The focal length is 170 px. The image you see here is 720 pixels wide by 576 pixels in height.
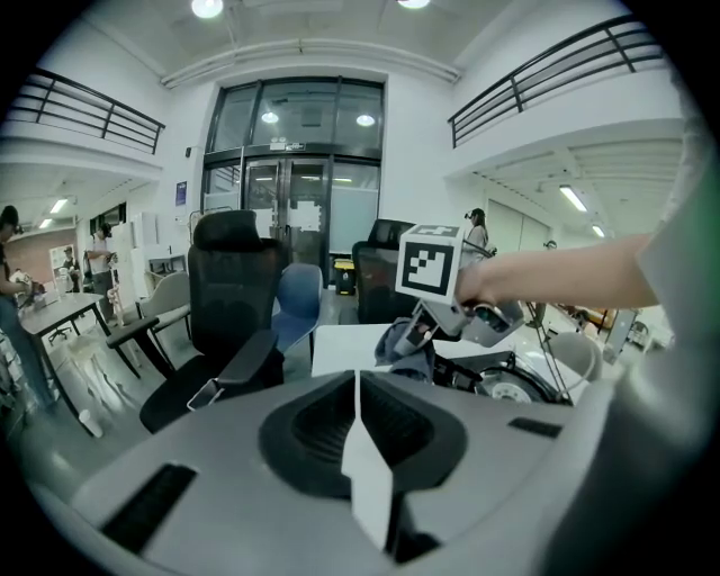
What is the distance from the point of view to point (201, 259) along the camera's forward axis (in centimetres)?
61.0

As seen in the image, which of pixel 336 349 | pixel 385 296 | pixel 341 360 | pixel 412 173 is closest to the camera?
pixel 341 360

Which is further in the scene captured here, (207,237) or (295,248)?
(295,248)

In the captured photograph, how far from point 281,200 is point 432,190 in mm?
2726

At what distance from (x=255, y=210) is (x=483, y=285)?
11.441 feet

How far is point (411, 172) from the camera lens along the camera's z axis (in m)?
2.576

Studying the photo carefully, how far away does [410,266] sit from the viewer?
17.9cm

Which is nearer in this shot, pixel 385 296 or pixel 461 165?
pixel 385 296

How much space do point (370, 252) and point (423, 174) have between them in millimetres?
2692

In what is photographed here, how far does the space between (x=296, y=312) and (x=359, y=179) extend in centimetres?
273.1

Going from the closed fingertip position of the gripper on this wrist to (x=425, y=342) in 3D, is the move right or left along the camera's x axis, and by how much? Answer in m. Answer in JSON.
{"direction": "right", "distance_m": 0.085}

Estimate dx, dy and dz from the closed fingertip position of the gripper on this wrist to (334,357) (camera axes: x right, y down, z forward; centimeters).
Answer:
(-6.0, 10.8, 26.8)

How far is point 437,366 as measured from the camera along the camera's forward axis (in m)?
0.240

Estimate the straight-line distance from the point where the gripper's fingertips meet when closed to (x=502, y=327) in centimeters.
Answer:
16.0

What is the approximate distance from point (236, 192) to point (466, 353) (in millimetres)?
3796

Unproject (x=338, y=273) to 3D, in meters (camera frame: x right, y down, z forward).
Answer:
(-0.341, -0.254, 2.994)

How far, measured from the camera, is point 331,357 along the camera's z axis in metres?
0.377

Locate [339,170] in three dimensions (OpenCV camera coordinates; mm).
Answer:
(-324, -2130, 2697)

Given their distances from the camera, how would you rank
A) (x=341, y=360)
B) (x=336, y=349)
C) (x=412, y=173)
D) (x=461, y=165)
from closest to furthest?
1. (x=341, y=360)
2. (x=336, y=349)
3. (x=461, y=165)
4. (x=412, y=173)

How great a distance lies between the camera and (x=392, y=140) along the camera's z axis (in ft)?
7.774

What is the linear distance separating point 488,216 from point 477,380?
170.33 inches

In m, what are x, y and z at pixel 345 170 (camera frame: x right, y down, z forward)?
(-0.203, -2.138, 2.712)

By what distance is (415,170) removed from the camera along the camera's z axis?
2.567 meters

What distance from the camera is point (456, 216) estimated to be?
2.899 meters

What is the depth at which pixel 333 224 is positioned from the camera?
2969 millimetres

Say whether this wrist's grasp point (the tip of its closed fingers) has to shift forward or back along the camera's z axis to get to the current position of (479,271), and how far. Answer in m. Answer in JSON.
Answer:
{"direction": "forward", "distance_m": 0.054}

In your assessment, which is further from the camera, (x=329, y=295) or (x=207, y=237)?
(x=329, y=295)
